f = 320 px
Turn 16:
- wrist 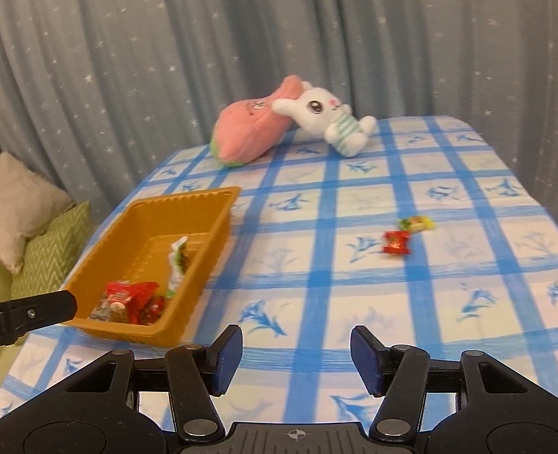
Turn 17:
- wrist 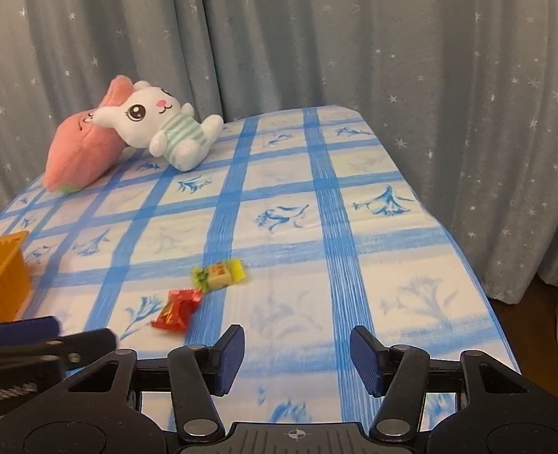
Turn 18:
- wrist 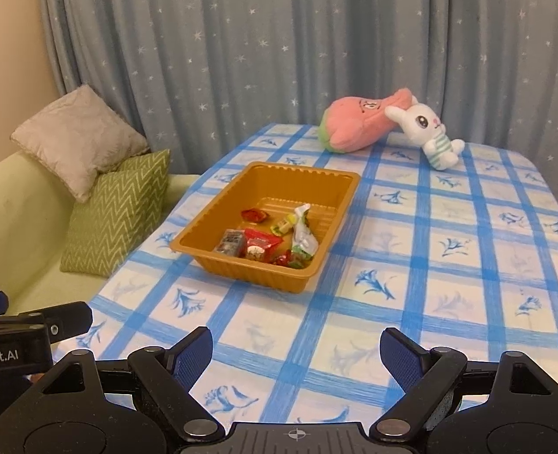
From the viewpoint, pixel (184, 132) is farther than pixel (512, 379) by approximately 123 cm.
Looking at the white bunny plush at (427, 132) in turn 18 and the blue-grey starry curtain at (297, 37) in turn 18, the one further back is the blue-grey starry curtain.
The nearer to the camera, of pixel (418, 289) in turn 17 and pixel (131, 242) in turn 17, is pixel (418, 289) in turn 17.
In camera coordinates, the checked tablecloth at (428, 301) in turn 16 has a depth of 32 cm.
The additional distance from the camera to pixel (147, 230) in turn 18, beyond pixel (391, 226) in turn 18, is 55 cm.
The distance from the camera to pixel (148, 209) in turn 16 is 53 cm.
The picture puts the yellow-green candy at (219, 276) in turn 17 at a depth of 28 cm.
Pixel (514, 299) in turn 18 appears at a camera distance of 37 cm.
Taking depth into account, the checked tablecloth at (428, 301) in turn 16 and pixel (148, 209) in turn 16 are 45 cm apart.
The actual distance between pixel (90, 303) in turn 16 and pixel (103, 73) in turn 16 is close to 80 cm.
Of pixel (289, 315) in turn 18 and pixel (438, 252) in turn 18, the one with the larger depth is pixel (438, 252) in turn 18.
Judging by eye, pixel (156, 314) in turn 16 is 37 cm from the camera.
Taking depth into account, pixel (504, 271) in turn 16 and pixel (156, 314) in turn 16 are 42 cm apart.
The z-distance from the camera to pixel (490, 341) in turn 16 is 25 cm.
